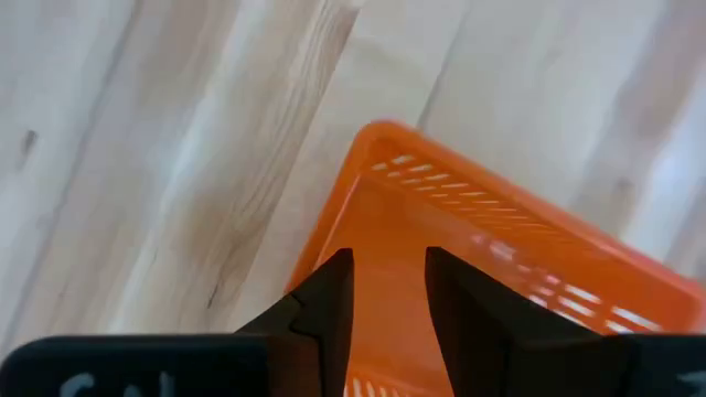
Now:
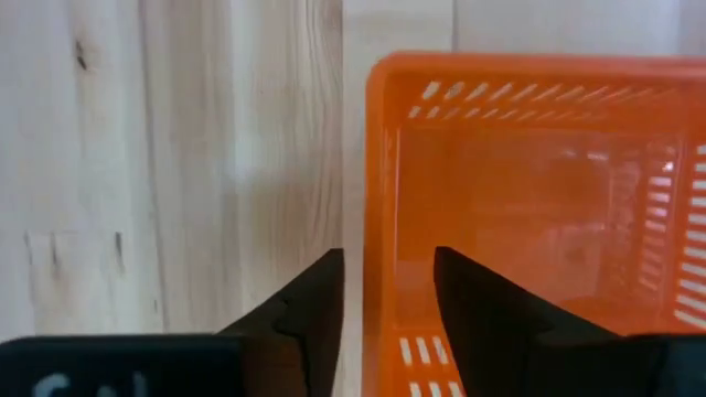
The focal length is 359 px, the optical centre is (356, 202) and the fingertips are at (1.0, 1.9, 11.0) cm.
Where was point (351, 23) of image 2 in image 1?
[354, 46]
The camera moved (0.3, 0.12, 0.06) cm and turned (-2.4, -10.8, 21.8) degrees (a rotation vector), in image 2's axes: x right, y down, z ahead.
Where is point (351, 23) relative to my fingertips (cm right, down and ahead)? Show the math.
Same point in image 1: (354, 46)
Lens distortion: small
With the camera's turn undone = (354, 46) rotated by (2.4, 10.8, -21.8) degrees = (359, 27)
Parallax in x = 359 - 351 = 8 px, too small to triangulate
Depth ~ 13.8 cm
Right of the camera = (x - centre x) * depth / focal length = (351 - 356) * 13.8 / 359 = -0.2 cm
Down from the camera = (y - centre y) * depth / focal length = (23 - 202) * 13.8 / 359 = -6.9 cm
Offset = (right, down, depth) - fingertips = (-0.2, -6.9, 13.8) - (1.0, 1.9, 11.0) = (-1.2, -8.8, 2.8) cm
Would the fingertips close on that exact spot? no
